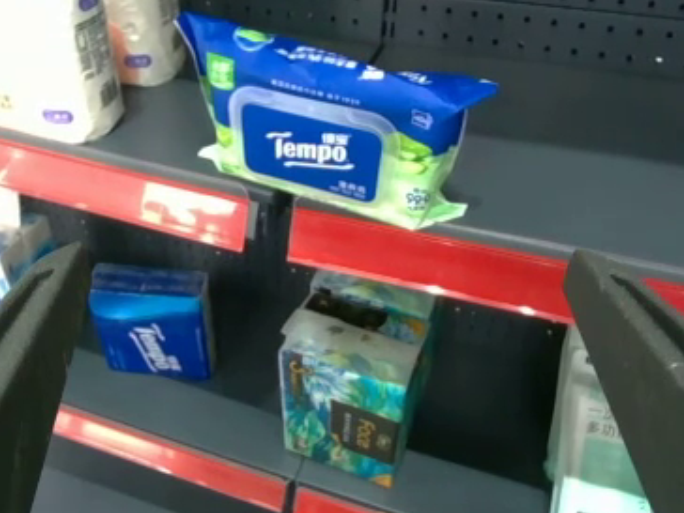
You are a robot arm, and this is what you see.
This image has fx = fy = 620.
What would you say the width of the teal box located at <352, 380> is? Maybe 12.9 cm.
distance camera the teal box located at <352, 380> Roughly 55.7 cm.
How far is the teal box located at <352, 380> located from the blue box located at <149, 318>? Roughly 24.3 cm.
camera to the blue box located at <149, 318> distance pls Its depth is about 67.0 cm.
